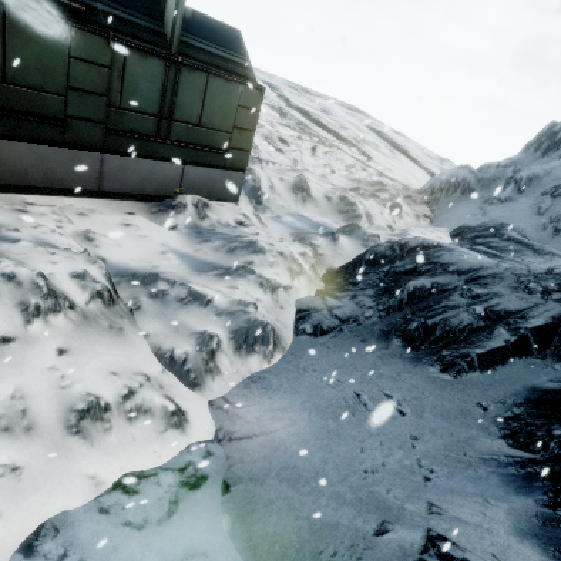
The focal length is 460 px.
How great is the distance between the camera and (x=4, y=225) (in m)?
7.05

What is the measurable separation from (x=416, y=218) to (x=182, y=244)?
13988 millimetres

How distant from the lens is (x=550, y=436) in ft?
17.0

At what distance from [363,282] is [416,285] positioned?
1217 mm

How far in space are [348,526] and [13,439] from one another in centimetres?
323

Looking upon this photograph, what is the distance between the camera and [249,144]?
11.0m

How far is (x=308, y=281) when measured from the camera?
9257mm

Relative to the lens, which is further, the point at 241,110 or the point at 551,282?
the point at 241,110

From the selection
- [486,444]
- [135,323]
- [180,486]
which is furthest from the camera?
[135,323]

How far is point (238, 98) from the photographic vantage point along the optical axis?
33.7 feet

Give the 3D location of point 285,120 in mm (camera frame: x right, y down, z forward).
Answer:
(332, -9171, 28233)

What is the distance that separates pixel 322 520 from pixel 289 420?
1467 millimetres

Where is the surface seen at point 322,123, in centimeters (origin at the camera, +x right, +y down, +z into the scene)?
(292, -1051, 3288)

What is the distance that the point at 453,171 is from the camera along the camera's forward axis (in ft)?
74.2

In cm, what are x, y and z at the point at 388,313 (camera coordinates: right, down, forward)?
(193, 63, 809)

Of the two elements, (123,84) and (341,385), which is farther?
(123,84)

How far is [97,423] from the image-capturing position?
451 cm

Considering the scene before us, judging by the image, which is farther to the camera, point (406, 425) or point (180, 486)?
point (406, 425)

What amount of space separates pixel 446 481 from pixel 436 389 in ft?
5.79

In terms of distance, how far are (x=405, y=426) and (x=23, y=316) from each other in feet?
15.2

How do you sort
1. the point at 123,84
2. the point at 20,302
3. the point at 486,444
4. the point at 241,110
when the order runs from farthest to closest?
the point at 241,110
the point at 123,84
the point at 486,444
the point at 20,302

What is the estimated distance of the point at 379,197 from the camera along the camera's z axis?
18983 millimetres

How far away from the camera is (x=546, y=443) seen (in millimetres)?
5137
